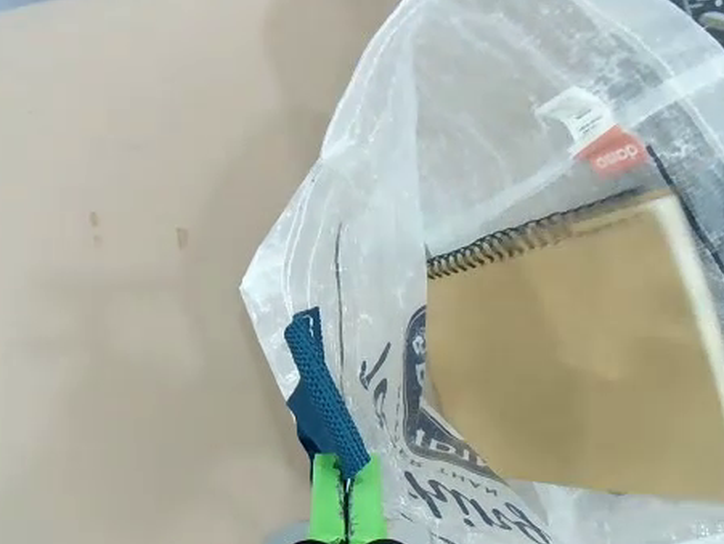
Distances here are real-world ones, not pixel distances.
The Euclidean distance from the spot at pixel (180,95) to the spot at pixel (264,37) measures 7.1 centimetres.
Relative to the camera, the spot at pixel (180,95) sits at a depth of 36.5 centimetres.
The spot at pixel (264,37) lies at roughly 38.2 centimetres from the camera.
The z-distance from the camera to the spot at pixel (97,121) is 35.1 centimetres.
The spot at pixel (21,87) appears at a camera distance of 34.1 centimetres.
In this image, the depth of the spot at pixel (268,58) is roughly 38.1 centimetres.
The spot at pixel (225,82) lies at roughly 37.3 centimetres from the camera.
